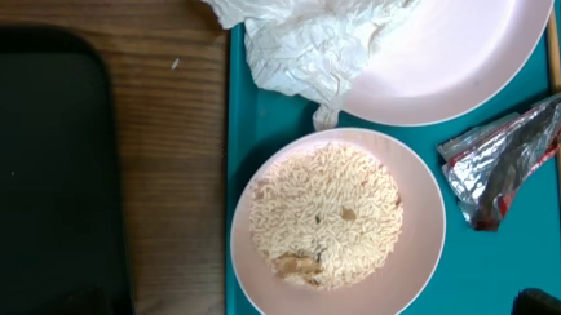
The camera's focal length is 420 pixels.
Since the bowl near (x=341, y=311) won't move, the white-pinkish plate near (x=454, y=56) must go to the left in the image to meet it.
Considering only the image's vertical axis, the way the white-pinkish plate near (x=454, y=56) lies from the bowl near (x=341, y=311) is up.
